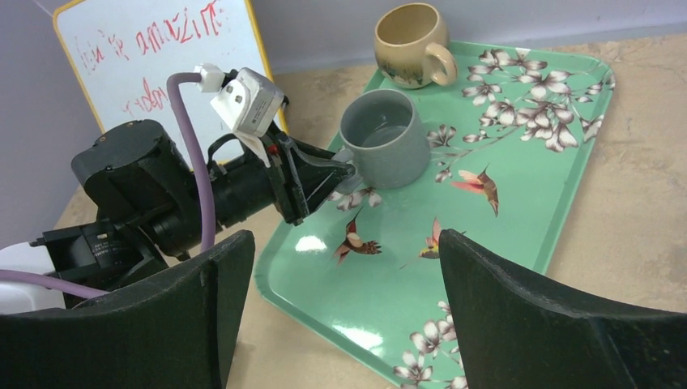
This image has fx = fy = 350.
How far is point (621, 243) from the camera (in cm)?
34.7
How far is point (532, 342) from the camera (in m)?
0.074
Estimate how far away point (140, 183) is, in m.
0.261
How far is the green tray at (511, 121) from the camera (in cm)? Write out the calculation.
True span ≈ 45.3 cm
Edge pixels: (341, 347), (552, 52)
Apparent span = √((552 − 341)² + (347 − 52)²) = 363 px
Distance from the camera = focal length × true span ÷ apparent span = 350 × 45.3 ÷ 363 = 43.7 cm
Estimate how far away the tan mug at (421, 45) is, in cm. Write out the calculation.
True span ≈ 9.9 cm
Edge pixels: (375, 57), (450, 39)
Apparent span = √((450 − 375)² + (57 − 39)²) = 77 px
Distance from the camera = focal length × true span ÷ apparent span = 350 × 9.9 ÷ 77 = 45.0 cm
